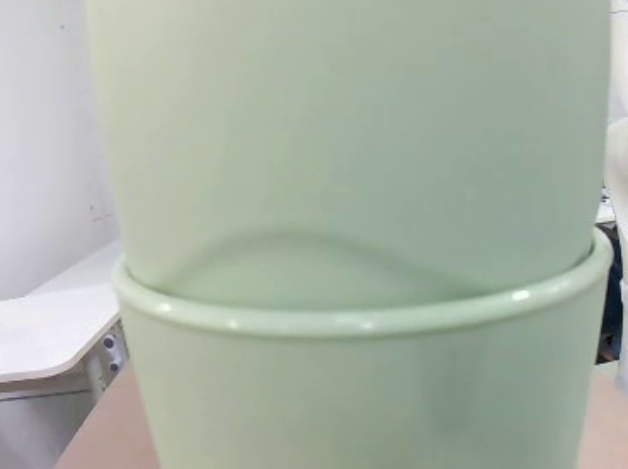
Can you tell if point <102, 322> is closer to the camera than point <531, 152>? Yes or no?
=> no
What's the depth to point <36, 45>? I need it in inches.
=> 110.2
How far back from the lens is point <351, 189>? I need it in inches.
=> 2.6
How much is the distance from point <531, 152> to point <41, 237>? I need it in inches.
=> 110.3
